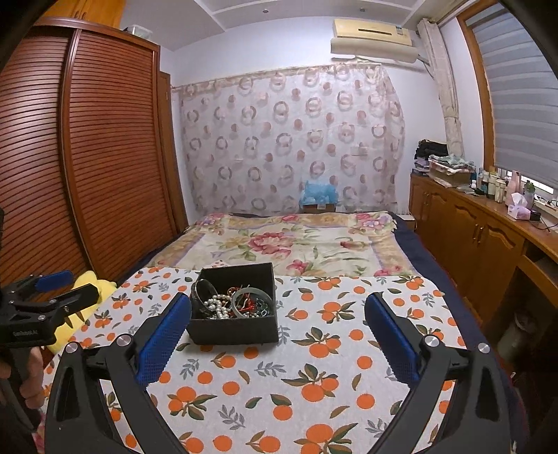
Q: Judge whether pixel (x=293, y=173) lies more than 46 inches away from the camera.
A: yes
Q: Depth order question: does pixel (x=208, y=258) come after pixel (x=261, y=202) going away from the camera?
A: no
Q: Along the viewing direction, how far away is pixel (x=174, y=287), in inches? Digits only.
A: 16.0
Q: Find the distance between pixel (x=368, y=360) and the camera. Use inches. Digits only.
A: 8.8
Q: So how much further back is pixel (x=247, y=144) than pixel (x=123, y=198), then, in inches? Digits only.
A: 43.1
